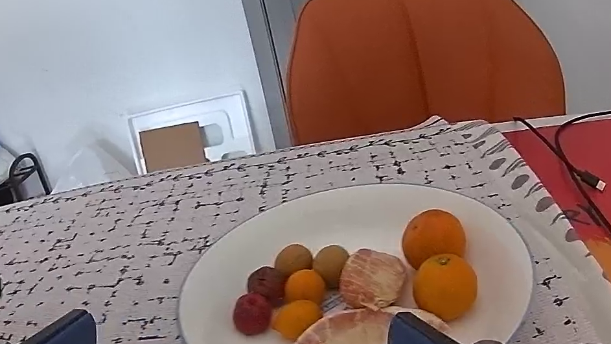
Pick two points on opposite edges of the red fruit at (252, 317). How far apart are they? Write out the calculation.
True size ~ 2.5 cm
Endpoints: (252, 293), (252, 335)
Apparent size = 335 - 293 = 42 px
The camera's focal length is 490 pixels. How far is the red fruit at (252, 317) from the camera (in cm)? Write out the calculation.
Distance = focal length * true size / apparent size = 490 * 2.5 / 42 = 29.2 cm
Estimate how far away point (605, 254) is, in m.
0.26
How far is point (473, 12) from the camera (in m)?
0.70
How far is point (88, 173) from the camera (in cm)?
174.0
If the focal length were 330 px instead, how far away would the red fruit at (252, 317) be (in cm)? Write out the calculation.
Distance = focal length * true size / apparent size = 330 * 2.5 / 42 = 19.6 cm
